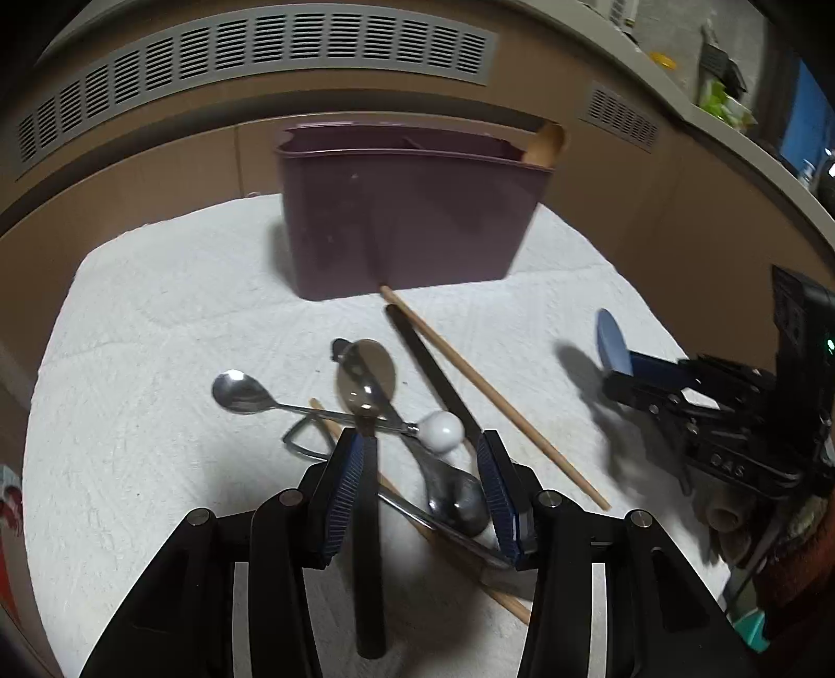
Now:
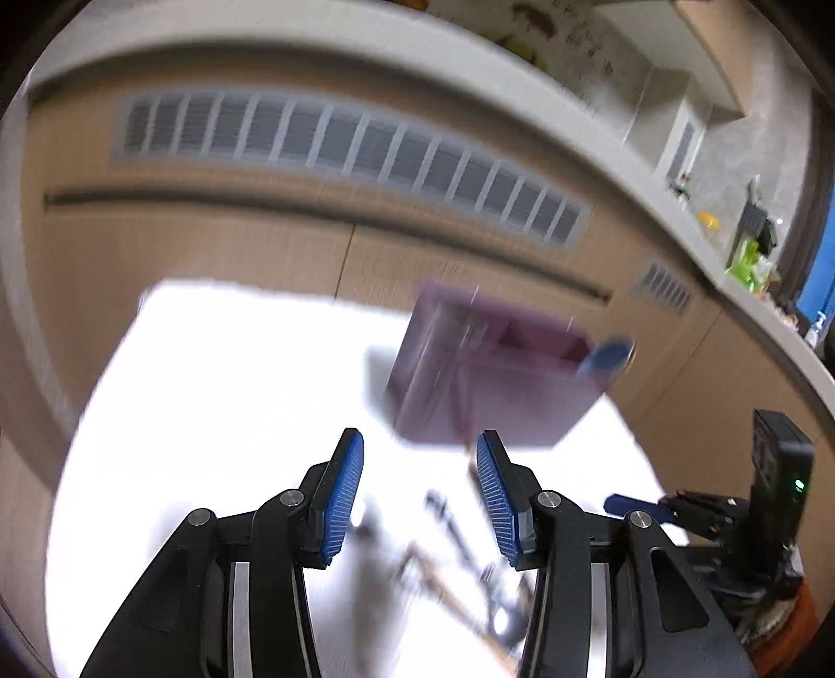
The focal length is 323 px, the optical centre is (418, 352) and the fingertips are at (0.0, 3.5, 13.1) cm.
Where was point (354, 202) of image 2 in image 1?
[228, 100]
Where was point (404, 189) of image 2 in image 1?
[272, 63]
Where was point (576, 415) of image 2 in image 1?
[521, 223]
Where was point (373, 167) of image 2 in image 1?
[235, 58]
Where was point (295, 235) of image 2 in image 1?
[184, 158]
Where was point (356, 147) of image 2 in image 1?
[213, 49]
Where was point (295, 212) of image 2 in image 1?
[178, 137]
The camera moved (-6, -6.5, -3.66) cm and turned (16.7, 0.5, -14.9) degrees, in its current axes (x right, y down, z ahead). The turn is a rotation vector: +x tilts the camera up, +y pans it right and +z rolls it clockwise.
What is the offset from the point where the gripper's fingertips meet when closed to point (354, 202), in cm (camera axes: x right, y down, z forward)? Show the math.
In image 1: (228, 100)
Lens distortion: too large to triangulate
Depth ≈ 29.6 cm
Right of the camera ≈ -6.5 cm
Down from the camera ≈ -15.1 cm
Offset = (right, down, depth) - fingertips = (-6.5, -15.1, 29.6) - (0.0, 3.5, 13.1) = (-6.5, -18.6, 16.5) cm
Between the fingers? no
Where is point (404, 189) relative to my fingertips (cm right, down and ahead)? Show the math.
In image 1: (272, 63)
Lens distortion: too large to triangulate
Depth ≈ 29.9 cm
Right of the camera ≈ -1.5 cm
Down from the camera ≈ -16.6 cm
Offset = (right, down, depth) - fingertips = (-1.5, -16.6, 29.9) - (0.0, 3.5, 13.1) = (-1.5, -20.1, 16.8) cm
Between the fingers? no
